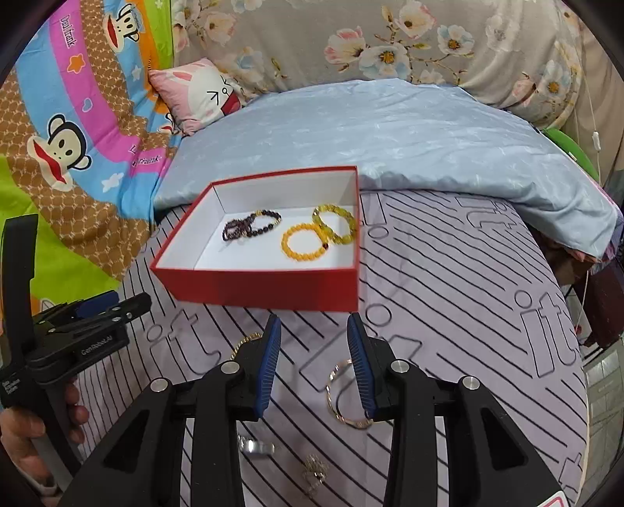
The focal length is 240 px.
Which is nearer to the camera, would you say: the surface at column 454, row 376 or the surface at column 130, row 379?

The surface at column 454, row 376 is nearer.

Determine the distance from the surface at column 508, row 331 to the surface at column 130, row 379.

Straight line: 42.4cm.

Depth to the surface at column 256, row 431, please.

16.7cm from the camera.

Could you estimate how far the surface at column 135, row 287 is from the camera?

I'd estimate 30.4cm.

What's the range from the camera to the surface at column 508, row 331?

17.6cm, roughly.

